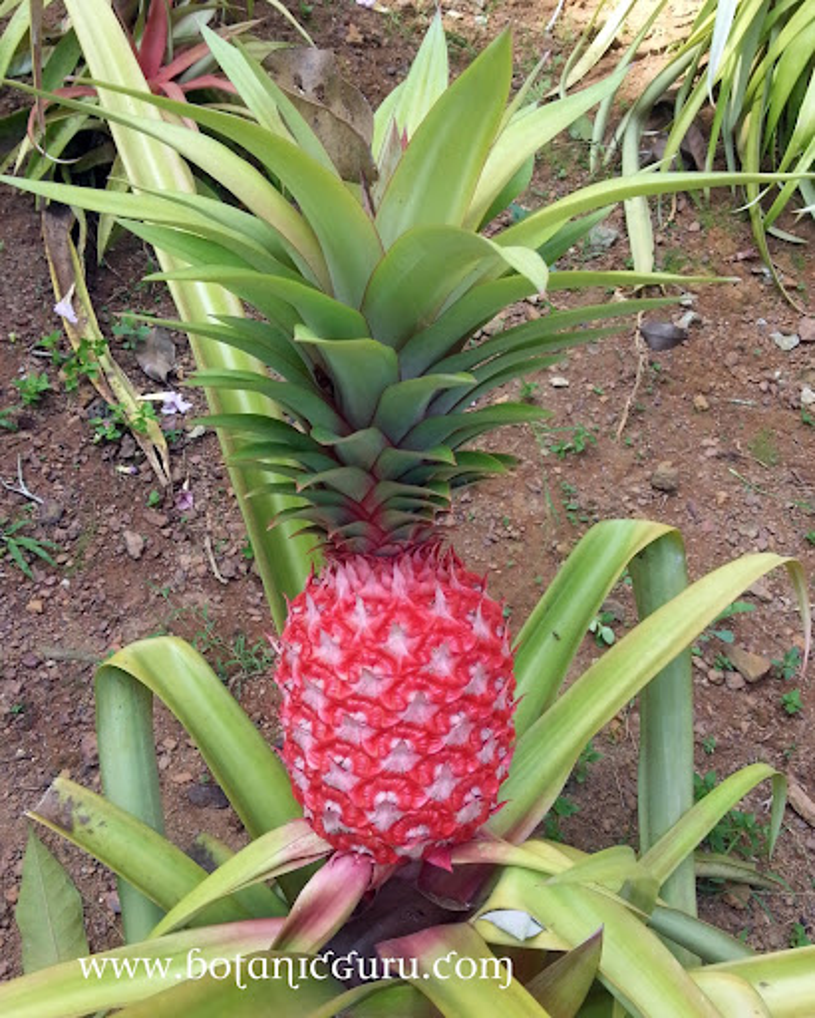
Width-wise, the red pineapple fruit comes in at 4 inches.
The maximum extent of the pineapple seen at 378,406 is roughly 15 inches.
Looking through the camera, the leaf with red tip seen at 251,869 is about 25 inches away.
